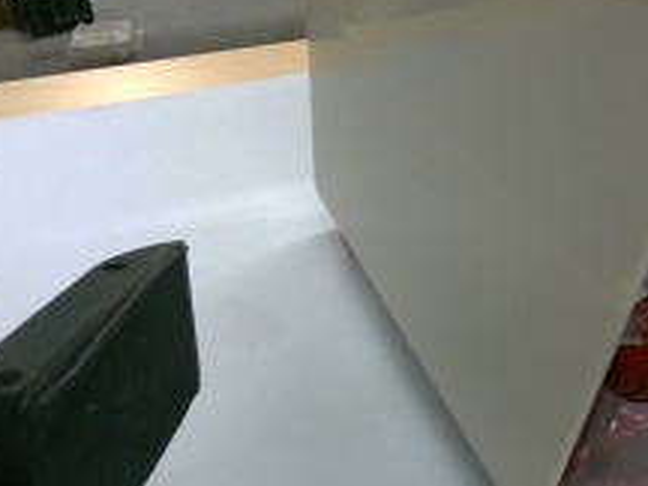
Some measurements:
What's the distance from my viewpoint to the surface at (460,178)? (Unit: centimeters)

14.2 centimeters

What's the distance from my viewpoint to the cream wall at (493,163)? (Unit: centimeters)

12.7 centimeters

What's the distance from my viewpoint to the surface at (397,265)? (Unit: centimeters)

19.5 centimeters

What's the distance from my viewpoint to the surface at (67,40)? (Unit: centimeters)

201.3 centimeters

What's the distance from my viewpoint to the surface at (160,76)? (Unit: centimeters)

42.4 centimeters

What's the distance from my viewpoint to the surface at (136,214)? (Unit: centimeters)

28.9 centimeters

